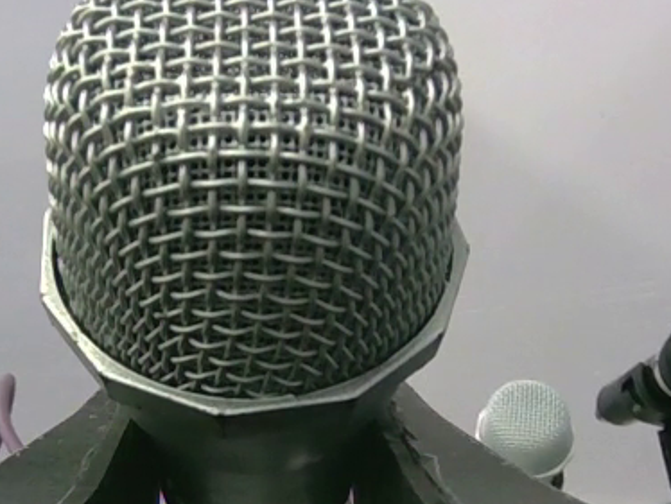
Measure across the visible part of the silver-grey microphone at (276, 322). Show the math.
Actual size ≈ 4.3 cm
Opposite edges: (52, 318), (443, 326)
Size in pixels = sqrt((443 - 52)^2 + (326 - 318)^2) = 391 px
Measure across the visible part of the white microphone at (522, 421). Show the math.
Actual size ≈ 4.6 cm
Opposite edges: (487, 404), (573, 447)
Size in pixels = sqrt((573 - 487)^2 + (447 - 404)^2) = 96 px
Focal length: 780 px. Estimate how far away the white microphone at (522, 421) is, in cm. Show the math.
Distance = focal length * actual size / size in pixels = 780 * 4.6 / 96 = 37.4 cm
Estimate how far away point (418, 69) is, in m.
0.072
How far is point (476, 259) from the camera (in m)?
0.849
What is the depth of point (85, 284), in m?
0.079
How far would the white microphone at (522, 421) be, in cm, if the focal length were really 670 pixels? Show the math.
Distance = focal length * actual size / size in pixels = 670 * 4.6 / 96 = 32.1 cm
